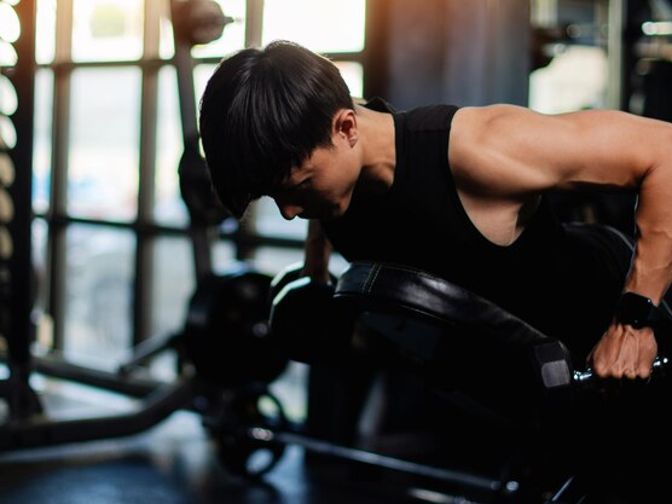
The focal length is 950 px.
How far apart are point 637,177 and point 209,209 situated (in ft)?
5.50

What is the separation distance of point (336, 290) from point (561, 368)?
27 cm

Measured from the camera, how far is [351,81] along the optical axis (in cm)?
298

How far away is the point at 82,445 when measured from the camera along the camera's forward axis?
9.79ft

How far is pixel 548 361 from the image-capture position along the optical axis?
1.02 metres

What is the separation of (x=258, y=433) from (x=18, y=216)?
0.90 meters

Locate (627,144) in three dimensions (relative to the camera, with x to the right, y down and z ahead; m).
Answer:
(0.35, -0.13, 1.14)

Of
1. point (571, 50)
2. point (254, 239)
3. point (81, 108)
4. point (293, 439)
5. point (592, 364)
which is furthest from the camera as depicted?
point (571, 50)

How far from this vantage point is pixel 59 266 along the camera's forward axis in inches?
167

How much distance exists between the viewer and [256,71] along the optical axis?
110cm

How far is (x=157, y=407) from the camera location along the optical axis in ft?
9.28

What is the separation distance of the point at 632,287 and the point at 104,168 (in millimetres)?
3235

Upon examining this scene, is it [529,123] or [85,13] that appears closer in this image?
[529,123]

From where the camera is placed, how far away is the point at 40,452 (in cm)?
287

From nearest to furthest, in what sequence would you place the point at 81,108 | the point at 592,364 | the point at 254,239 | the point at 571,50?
the point at 592,364 → the point at 254,239 → the point at 81,108 → the point at 571,50

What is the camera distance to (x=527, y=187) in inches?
46.1

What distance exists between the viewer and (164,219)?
12.4ft

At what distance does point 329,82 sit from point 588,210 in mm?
1167

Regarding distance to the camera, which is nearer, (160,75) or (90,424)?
(90,424)

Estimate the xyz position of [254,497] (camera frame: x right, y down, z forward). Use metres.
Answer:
(-0.21, 0.63, 2.45)

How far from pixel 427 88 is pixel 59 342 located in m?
2.34

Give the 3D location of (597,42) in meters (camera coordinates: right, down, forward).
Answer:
(1.19, -0.95, 4.33)

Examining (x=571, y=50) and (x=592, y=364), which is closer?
(x=592, y=364)
